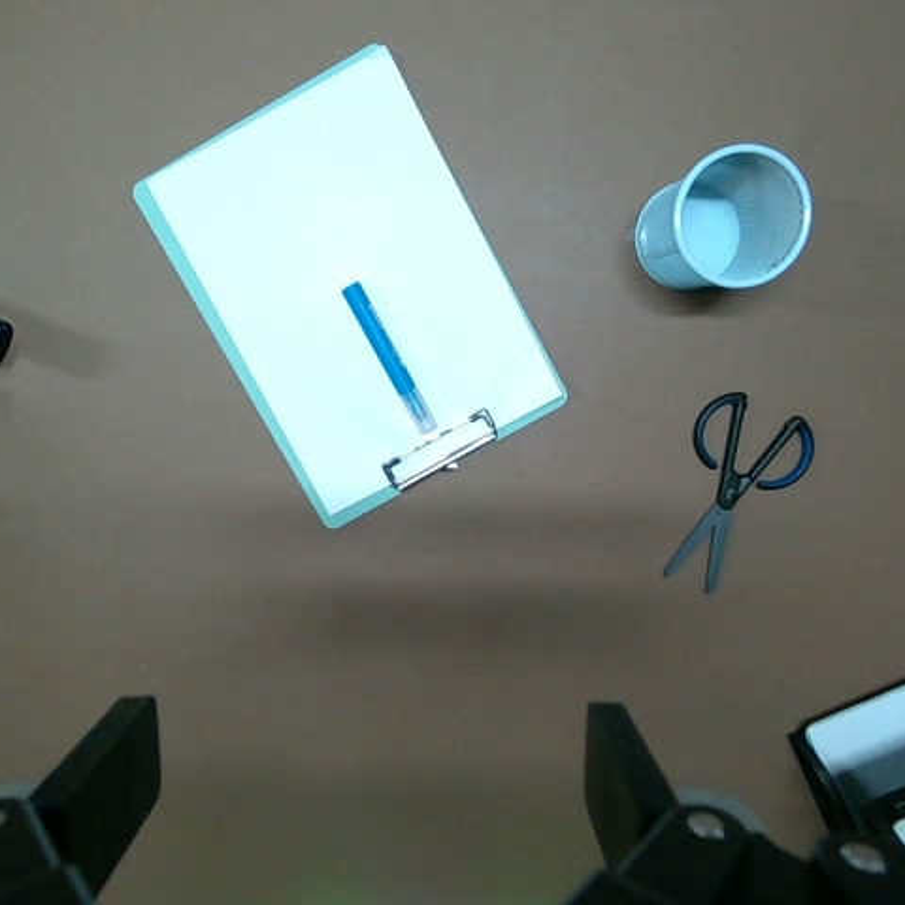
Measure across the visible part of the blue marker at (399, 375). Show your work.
Real size ≈ 12.8 cm
Edges: (349, 285), (429, 430)
Apparent size = √((429 - 349)² + (430 - 285)²) = 166 px
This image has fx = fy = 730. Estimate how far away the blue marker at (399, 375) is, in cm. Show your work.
Distance from the camera = focal length · real size / apparent size = 730 · 12.8 / 166 = 56.3 cm
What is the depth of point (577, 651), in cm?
60.8
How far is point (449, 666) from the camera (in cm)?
61.0
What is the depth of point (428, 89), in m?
0.550
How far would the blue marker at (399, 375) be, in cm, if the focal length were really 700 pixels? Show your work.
Distance from the camera = focal length · real size / apparent size = 700 · 12.8 / 166 = 54.0 cm
